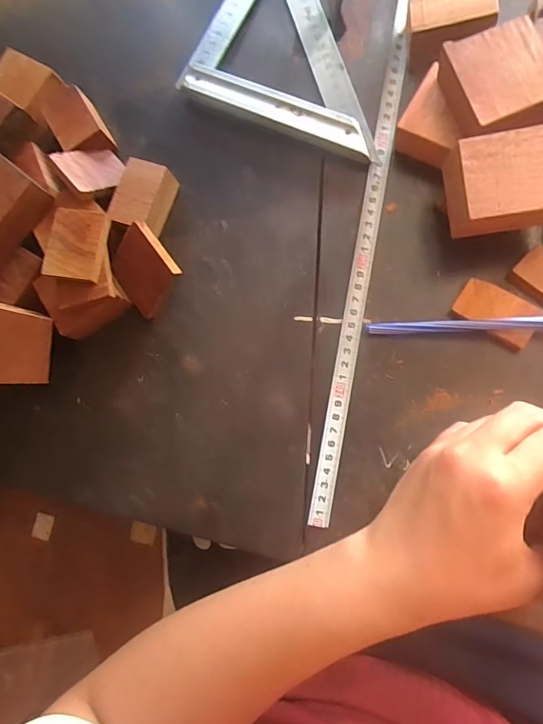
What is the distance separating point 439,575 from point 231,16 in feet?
1.491

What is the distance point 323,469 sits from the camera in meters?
0.323

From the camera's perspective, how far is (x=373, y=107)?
35.1cm

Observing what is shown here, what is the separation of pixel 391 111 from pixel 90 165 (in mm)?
250

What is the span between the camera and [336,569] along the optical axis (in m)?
0.253

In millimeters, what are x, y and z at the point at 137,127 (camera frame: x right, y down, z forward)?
(-119, -209, 397)

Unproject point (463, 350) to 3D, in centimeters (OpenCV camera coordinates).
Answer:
(13.8, -0.8, 31.6)

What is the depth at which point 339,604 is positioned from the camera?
0.239 metres

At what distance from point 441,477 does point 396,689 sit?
0.247 meters

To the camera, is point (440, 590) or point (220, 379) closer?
point (440, 590)

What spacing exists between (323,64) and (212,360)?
0.846 feet

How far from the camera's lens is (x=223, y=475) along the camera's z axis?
0.343m

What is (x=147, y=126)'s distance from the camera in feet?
1.298

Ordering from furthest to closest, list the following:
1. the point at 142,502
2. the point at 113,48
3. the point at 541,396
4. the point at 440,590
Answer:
the point at 113,48 > the point at 142,502 > the point at 541,396 > the point at 440,590

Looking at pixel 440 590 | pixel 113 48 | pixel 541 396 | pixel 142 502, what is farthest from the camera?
pixel 113 48

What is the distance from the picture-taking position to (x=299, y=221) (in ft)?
1.164

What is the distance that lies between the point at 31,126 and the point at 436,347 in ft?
1.242

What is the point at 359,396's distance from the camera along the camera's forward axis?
0.327 meters

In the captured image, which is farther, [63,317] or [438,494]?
[63,317]

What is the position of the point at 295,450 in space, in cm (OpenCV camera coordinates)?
(1.8, 6.8, 33.6)

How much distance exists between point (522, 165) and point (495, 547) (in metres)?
0.223

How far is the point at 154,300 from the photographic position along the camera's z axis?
1.187ft
